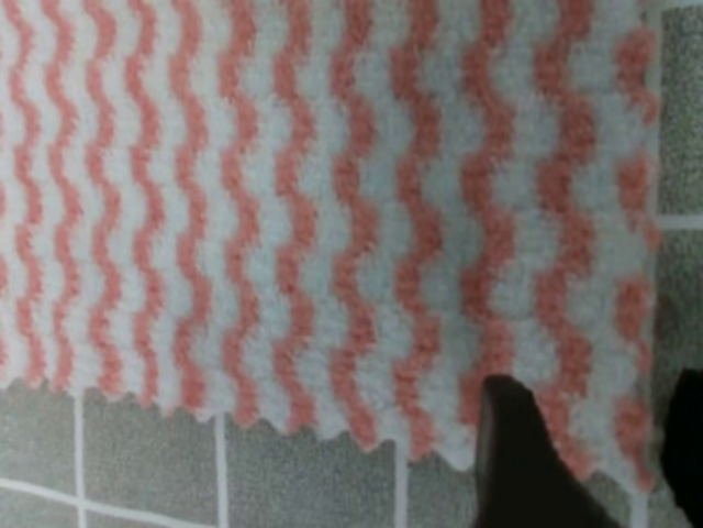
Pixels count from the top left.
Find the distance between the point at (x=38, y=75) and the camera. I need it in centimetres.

about 18.0 cm

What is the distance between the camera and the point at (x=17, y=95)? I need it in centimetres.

about 18.4 cm

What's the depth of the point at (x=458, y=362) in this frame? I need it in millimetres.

about 137 mm

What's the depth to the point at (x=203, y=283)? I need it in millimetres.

about 162 mm

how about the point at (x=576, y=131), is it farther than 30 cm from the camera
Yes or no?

no

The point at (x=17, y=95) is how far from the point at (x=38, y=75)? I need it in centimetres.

about 1.0 cm

